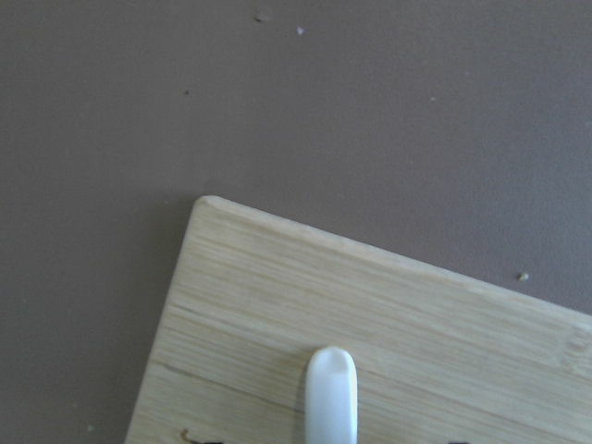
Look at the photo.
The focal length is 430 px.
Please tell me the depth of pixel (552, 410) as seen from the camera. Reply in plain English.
It's 148 millimetres away.
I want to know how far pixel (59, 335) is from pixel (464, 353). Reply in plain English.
Roughly 161 millimetres in a straight line.
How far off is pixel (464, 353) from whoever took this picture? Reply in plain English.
Estimated at 149 millimetres.
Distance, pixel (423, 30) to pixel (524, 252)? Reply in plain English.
Close to 91 millimetres.
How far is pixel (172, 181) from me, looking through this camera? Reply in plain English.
Maybe 170 millimetres.
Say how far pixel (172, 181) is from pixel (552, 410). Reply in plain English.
It's about 162 millimetres.
